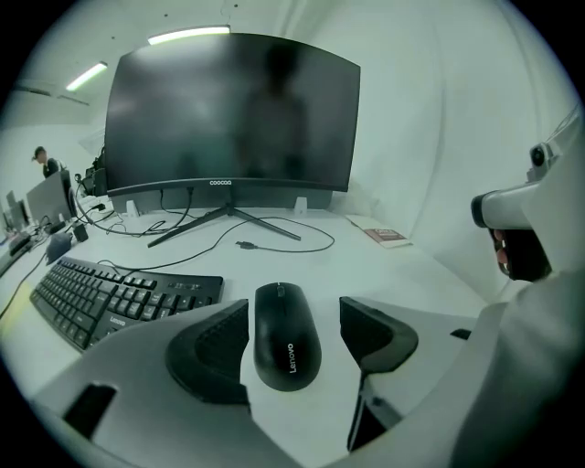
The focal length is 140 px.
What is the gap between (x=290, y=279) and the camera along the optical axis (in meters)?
0.200

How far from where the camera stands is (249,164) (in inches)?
9.93

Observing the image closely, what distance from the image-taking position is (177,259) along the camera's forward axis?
0.195 metres

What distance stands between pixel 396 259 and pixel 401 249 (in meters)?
0.066

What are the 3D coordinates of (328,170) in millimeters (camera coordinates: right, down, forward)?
(83, -150, 306)

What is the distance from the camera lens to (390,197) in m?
0.449

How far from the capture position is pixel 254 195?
39.4cm

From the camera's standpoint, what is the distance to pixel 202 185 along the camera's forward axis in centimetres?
24.0

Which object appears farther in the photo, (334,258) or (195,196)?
(195,196)

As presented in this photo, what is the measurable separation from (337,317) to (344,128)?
37.8cm

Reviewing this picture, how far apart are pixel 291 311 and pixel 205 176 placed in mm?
280

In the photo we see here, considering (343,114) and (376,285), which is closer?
(376,285)

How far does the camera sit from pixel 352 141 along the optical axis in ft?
0.949

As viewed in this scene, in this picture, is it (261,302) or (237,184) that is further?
(237,184)

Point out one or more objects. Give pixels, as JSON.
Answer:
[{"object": "black mouse", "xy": [285, 334]}, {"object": "black keyboard", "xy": [111, 297]}]

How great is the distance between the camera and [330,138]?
273 millimetres

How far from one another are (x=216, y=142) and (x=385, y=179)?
56.8 cm

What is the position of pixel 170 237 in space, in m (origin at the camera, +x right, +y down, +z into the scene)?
(-0.265, 0.008, 0.239)
